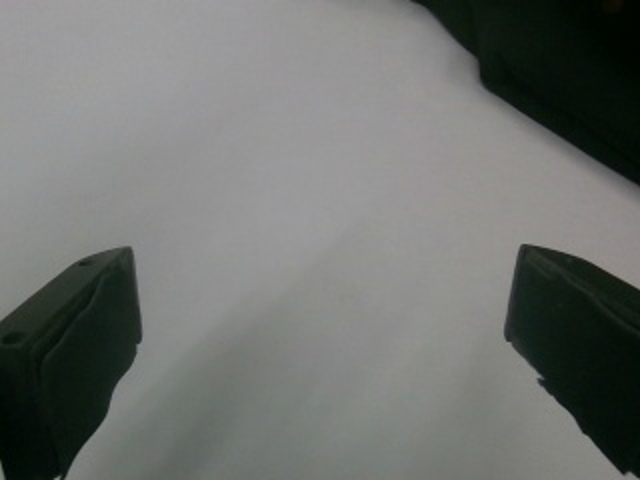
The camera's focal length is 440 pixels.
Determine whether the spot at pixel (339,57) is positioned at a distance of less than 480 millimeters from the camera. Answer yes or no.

yes

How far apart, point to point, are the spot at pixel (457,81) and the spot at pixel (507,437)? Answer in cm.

17.6 centimeters

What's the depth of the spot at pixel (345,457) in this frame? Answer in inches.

5.1 inches

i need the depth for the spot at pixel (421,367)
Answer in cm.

15.0 centimeters

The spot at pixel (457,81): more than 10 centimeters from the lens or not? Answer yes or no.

yes

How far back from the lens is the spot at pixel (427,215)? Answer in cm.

18.5 centimeters

